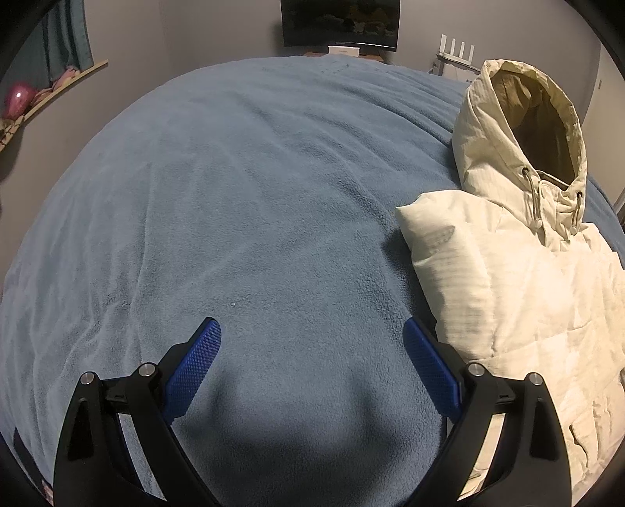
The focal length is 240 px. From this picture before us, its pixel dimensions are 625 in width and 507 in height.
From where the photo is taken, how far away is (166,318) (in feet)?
0.629

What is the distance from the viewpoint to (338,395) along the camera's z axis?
16.3 centimetres

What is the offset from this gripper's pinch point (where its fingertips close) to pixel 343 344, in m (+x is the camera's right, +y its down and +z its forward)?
(0.025, 0.034, 0.054)

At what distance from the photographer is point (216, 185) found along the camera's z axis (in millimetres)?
277

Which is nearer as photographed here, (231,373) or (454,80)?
(231,373)

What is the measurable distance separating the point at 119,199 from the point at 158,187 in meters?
0.077

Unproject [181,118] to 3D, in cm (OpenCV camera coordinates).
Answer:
(-27.5, -29.3, 39.2)

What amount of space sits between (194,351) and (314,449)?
12.8cm

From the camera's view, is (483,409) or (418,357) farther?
(418,357)

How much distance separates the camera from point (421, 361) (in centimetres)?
8.9

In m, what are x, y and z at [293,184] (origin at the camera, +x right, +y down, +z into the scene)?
(-0.023, -0.086, 0.273)

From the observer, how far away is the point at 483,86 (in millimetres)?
200

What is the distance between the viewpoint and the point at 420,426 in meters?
0.143

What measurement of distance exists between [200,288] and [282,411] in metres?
0.130

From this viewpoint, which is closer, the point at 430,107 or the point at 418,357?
the point at 418,357

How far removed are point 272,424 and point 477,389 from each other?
149 mm

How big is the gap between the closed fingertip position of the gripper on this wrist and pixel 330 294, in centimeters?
7.9

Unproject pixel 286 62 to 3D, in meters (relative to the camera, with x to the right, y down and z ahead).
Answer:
(-0.082, -0.615, 0.579)

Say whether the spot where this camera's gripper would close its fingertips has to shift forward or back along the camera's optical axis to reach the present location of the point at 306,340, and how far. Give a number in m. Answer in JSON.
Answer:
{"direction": "forward", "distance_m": 0.056}

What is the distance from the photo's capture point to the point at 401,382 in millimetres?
165

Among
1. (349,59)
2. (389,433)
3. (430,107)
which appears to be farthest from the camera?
(349,59)

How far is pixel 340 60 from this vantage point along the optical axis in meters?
0.588

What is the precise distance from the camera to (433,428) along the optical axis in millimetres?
141

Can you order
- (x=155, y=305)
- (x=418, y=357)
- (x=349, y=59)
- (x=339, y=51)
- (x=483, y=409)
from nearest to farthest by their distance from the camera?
(x=483, y=409) < (x=418, y=357) < (x=155, y=305) < (x=349, y=59) < (x=339, y=51)

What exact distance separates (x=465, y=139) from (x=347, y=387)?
13.19 inches

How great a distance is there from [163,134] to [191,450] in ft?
1.623

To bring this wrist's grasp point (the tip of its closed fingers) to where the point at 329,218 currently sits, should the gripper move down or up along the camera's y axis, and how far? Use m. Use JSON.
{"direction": "up", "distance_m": 0.076}
